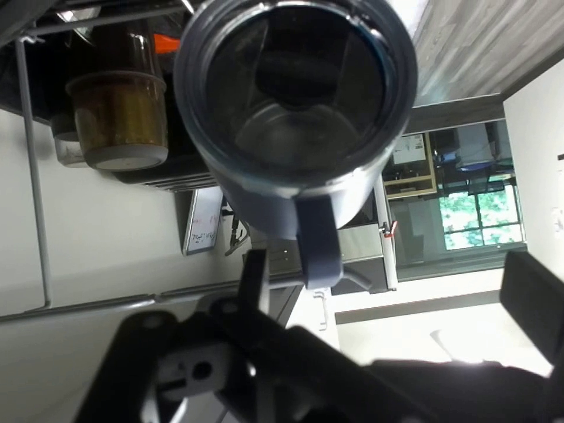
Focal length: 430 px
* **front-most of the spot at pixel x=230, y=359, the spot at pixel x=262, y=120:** The spot at pixel x=230, y=359
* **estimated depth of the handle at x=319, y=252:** 7 in
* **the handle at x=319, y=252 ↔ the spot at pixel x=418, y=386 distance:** 3 in
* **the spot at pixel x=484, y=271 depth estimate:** 189 in
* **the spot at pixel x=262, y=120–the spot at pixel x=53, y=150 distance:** 24 in
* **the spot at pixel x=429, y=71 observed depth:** 169 in
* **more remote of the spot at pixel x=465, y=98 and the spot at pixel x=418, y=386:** The spot at pixel x=465, y=98
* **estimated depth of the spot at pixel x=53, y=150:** 27 in
